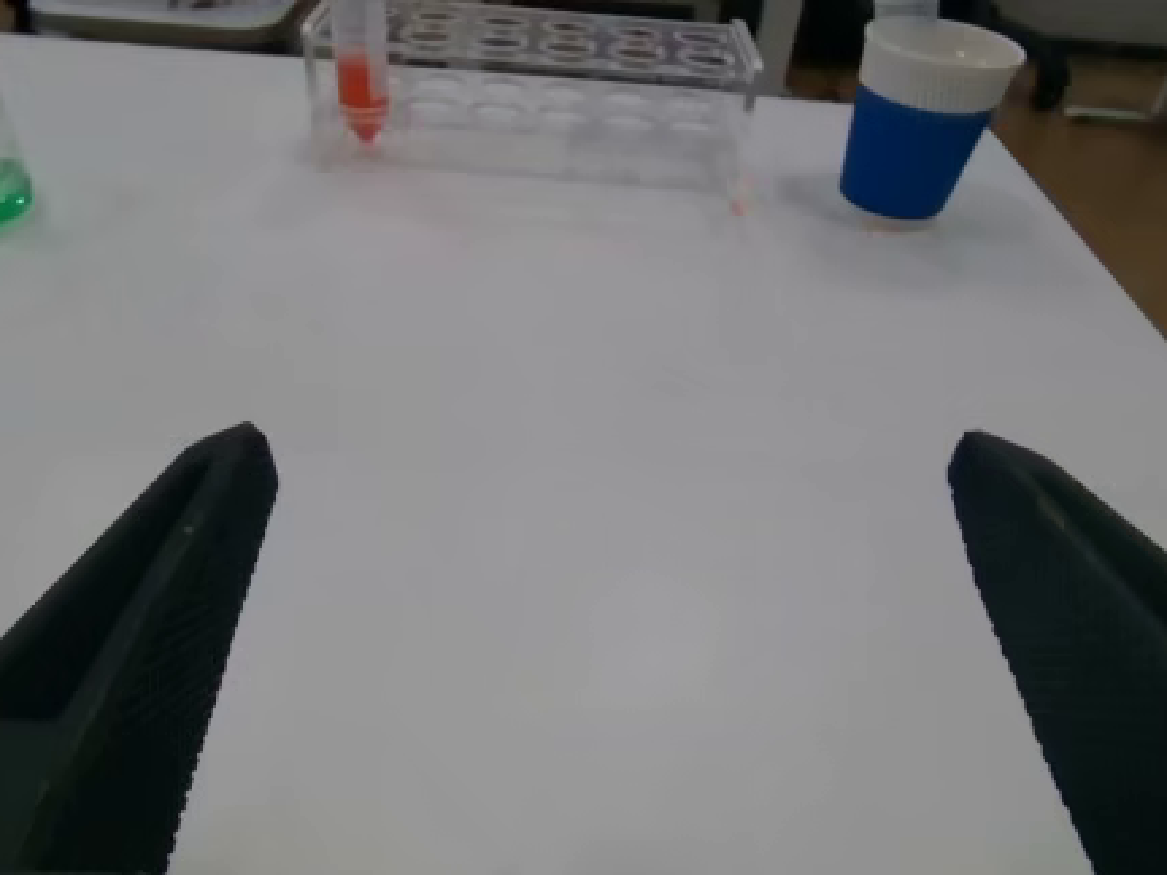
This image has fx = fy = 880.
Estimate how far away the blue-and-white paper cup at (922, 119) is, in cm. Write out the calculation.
Physical size ≈ 6.4 cm
Endpoints: (853, 107), (981, 130)
Size in the image = √((981 − 853)² + (130 − 107)²) = 130 px
Distance = focal length × physical size / size in the image = 880 × 6.4 / 130 = 43.3 cm
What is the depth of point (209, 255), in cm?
41.9
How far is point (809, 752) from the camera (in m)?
0.253
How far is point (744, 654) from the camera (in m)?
0.276
